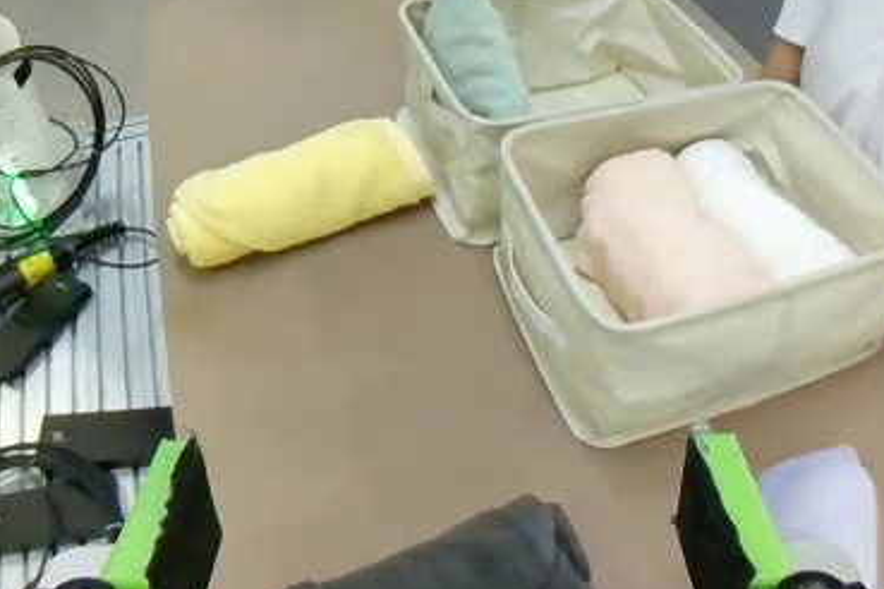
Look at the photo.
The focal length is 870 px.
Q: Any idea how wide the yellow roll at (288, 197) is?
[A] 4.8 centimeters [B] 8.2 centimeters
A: [B]
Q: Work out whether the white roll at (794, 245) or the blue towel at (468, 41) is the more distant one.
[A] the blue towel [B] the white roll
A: [A]
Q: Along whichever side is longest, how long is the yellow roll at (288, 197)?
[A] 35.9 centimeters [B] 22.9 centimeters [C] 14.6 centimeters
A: [B]
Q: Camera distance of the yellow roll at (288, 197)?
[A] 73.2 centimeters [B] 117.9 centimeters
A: [A]
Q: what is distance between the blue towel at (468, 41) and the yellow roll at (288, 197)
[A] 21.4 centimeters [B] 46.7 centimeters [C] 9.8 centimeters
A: [A]
